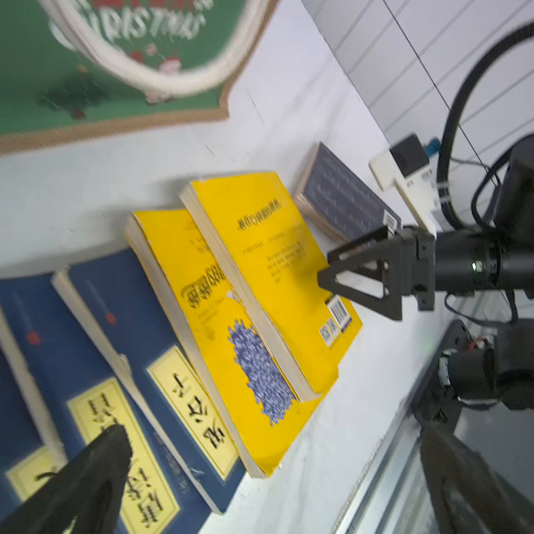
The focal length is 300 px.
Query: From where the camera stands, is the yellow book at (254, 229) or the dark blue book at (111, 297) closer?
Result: dark blue book
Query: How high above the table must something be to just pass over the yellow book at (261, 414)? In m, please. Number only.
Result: 0.052
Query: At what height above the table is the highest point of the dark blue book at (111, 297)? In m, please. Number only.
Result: 0.050
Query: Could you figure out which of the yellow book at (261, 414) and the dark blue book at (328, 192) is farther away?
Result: dark blue book
